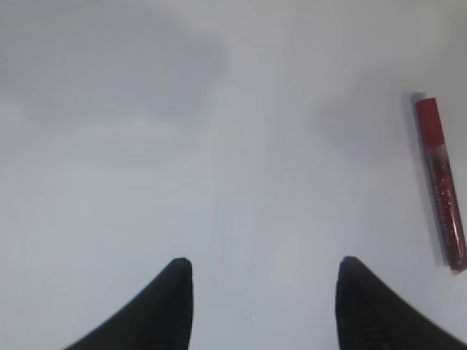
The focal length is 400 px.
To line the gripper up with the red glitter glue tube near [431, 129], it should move 113mm to the right and 8mm up.
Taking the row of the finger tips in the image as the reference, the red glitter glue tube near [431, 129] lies above it.
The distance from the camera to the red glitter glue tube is 270mm.
